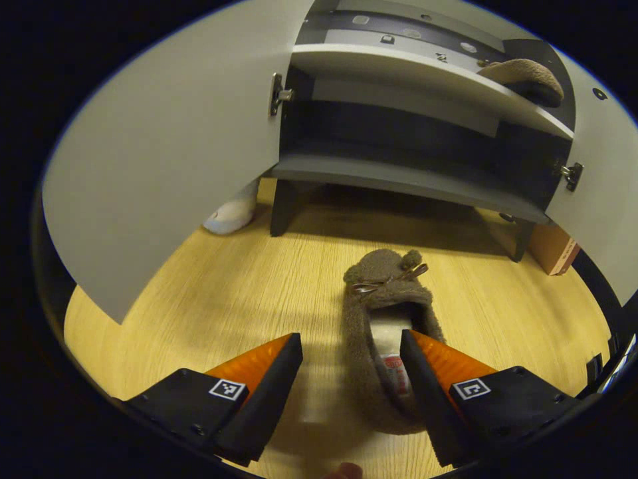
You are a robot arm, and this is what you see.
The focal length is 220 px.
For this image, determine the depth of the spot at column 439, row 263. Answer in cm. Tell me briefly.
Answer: I'd say 30.9 centimetres.
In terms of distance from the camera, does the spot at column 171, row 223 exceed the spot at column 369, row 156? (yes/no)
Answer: no
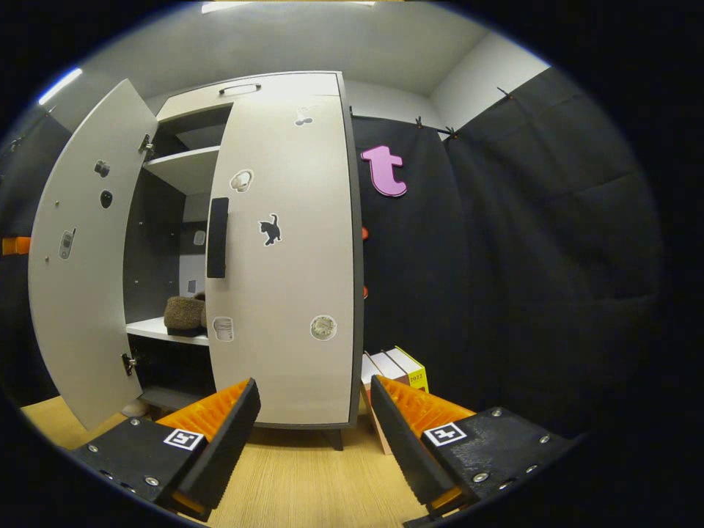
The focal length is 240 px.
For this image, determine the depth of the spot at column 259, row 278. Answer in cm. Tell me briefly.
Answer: I'd say 34.7 centimetres.
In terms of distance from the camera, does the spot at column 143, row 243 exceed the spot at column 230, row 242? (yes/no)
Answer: yes
